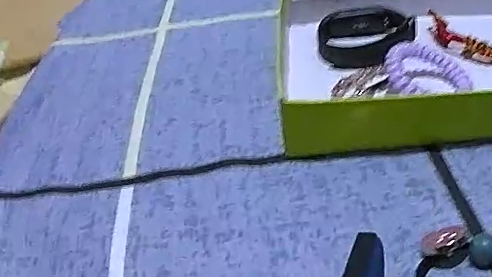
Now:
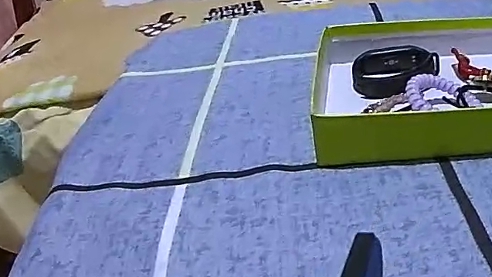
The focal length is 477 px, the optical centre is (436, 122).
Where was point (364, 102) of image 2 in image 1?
[334, 75]
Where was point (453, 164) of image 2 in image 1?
[445, 155]
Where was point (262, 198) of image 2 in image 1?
[226, 203]
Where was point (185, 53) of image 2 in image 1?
[125, 14]
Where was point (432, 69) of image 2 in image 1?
[408, 35]
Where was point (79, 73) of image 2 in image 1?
[11, 37]
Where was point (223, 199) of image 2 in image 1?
[179, 205]
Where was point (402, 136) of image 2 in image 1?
[386, 122]
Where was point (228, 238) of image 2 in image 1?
[190, 259]
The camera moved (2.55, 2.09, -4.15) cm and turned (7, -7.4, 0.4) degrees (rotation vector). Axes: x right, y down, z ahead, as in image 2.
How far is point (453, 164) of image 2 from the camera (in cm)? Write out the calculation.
In image 1: (445, 155)
Lens distortion: small
Corrected for the turn = (445, 155) rotated by (-7, 7.4, -0.4) degrees = (508, 215)
Shift in x = 508 - 453 = 55 px
Pixels from centre = 508 - 436 = 72 px
Depth = (focal length * move right - pixels from centre * move ahead) / shift = (477 * 2.55 - 72 * (-4.15)) / 55 = (1216.35 - (-298.8)) / 55 = 1515.15 / 55 = 27.5 cm
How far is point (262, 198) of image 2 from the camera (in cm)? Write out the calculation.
In image 1: (226, 203)
Lens distortion: too large to triangulate
Depth ~ 24.6 cm
